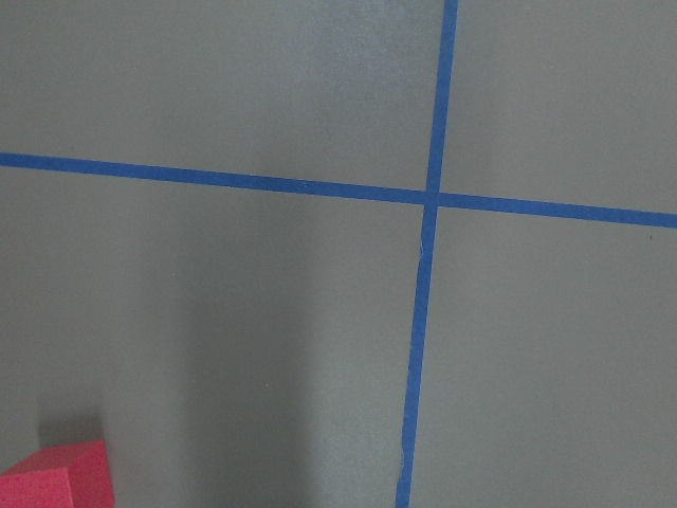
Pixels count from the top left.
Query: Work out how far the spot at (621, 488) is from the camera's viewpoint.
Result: Approximately 14.1 inches.
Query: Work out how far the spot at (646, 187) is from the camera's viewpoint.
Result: Approximately 14.1 inches.
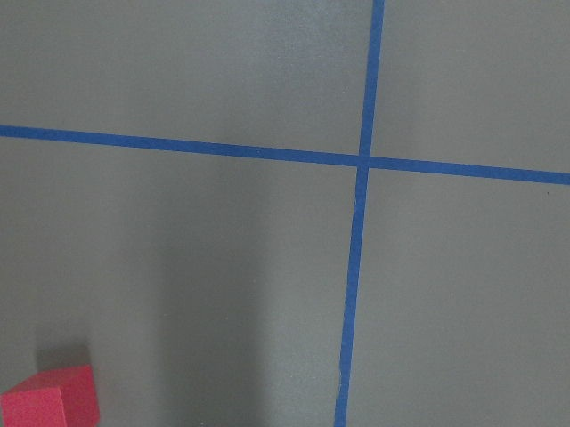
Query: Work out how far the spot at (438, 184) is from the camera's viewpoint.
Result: Approximately 14.2 inches.
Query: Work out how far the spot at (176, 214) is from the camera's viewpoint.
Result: Approximately 14.3 inches.
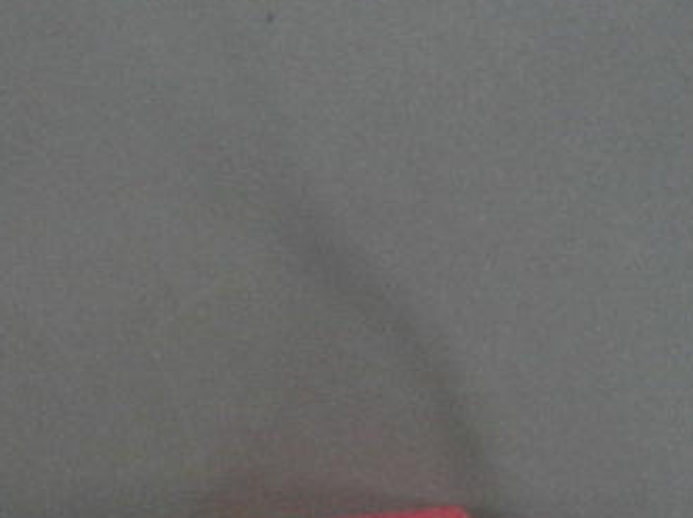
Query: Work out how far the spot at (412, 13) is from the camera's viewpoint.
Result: Approximately 6.9 inches.
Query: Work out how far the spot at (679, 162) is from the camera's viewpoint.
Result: Approximately 6.9 inches.
